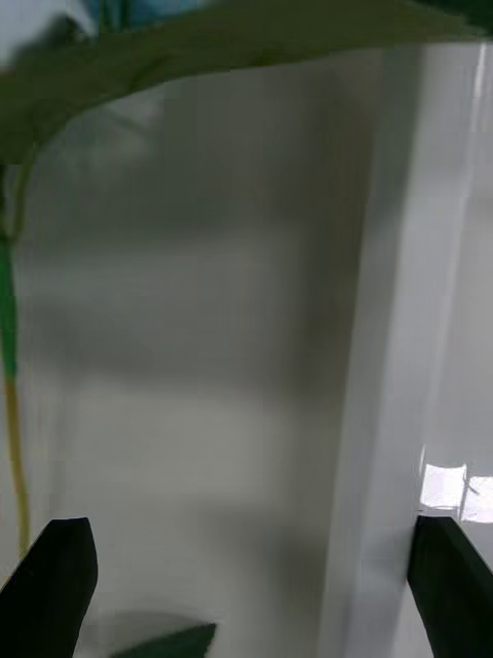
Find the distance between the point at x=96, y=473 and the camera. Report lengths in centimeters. That's 15.1 cm.
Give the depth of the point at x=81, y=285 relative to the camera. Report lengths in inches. The camera is 5.3 in from the point at x=81, y=285.
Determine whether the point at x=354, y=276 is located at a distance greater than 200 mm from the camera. No.
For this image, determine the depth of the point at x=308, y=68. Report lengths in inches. Close to 4.3 in.
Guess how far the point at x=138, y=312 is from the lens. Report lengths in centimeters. Around 13.4 cm.
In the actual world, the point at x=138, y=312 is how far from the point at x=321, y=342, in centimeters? About 6.1 cm apart.
